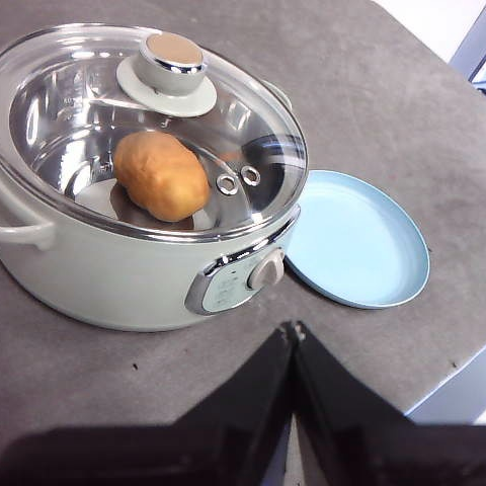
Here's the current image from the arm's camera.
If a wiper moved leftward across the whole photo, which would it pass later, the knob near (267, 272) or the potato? The potato
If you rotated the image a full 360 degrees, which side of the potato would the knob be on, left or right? Right
